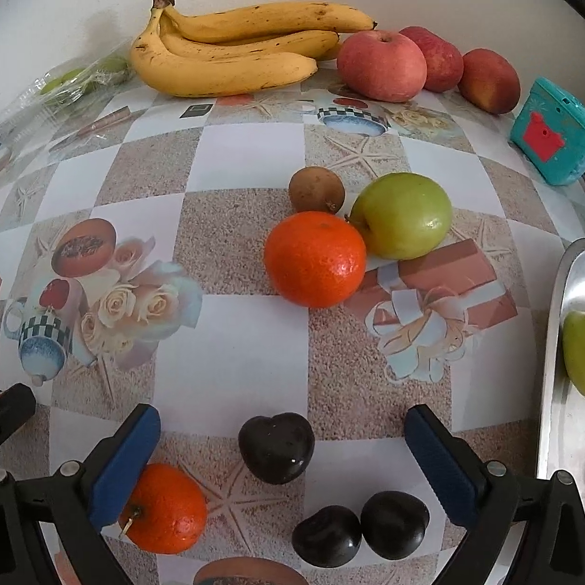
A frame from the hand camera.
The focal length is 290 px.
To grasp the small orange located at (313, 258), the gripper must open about 0.037 metres.
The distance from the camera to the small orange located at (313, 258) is 0.097 metres.
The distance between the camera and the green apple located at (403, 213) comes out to 0.099 metres.
